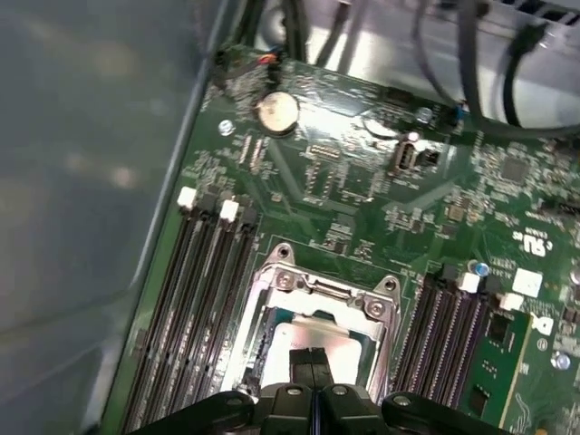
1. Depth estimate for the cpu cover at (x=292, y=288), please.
around 6.9 in
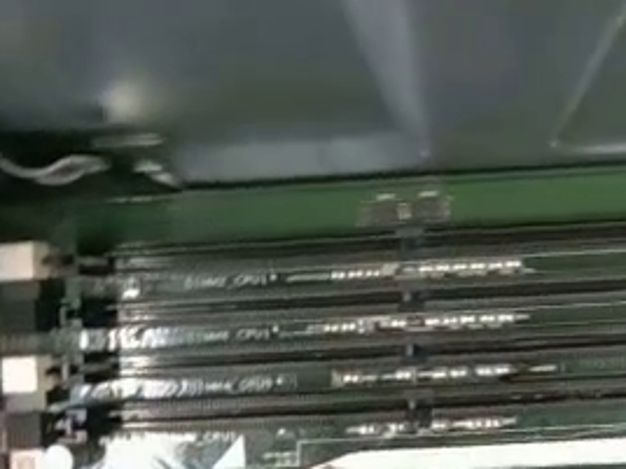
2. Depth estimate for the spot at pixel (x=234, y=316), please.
around 7.2 in
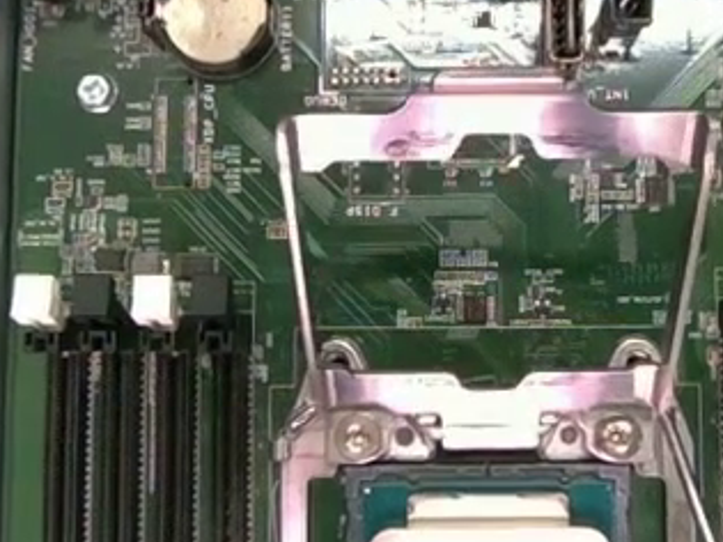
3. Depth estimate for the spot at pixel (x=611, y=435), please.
around 6.4 in
